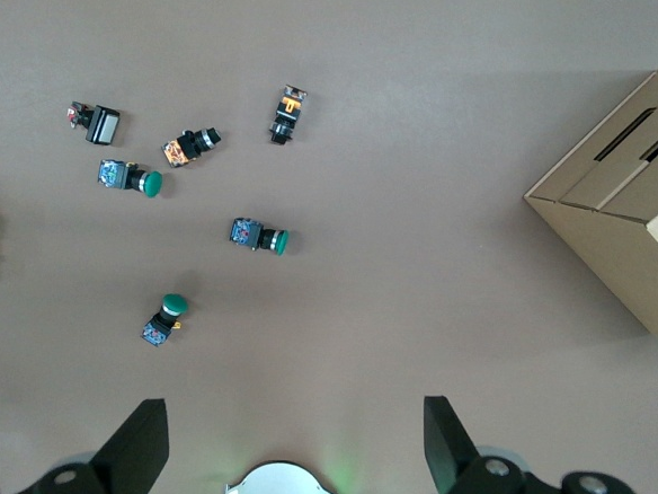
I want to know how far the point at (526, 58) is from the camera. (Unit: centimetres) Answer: approx. 59.7 cm
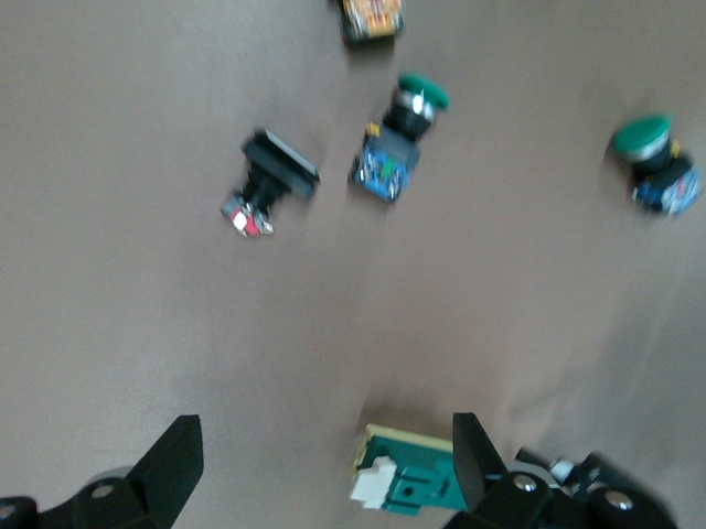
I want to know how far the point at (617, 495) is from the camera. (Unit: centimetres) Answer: approx. 9.6 cm
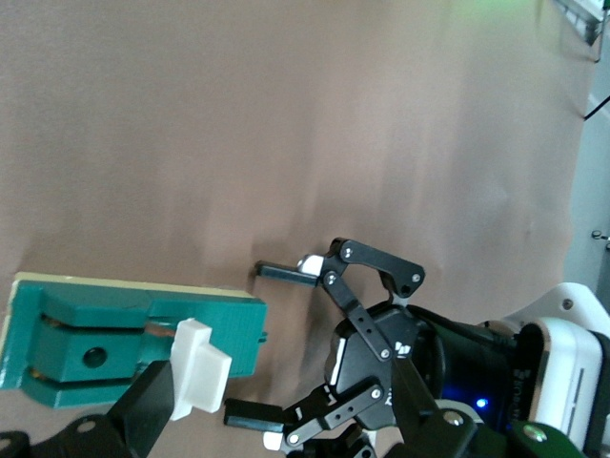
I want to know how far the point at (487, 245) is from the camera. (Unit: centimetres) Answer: approx. 41.9 cm
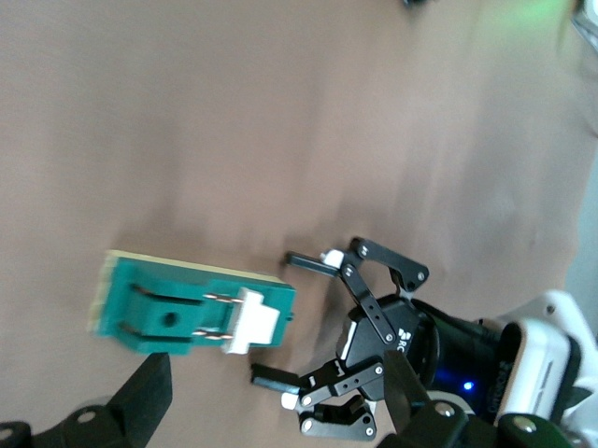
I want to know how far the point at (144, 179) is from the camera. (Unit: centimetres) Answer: approx. 21.2 cm
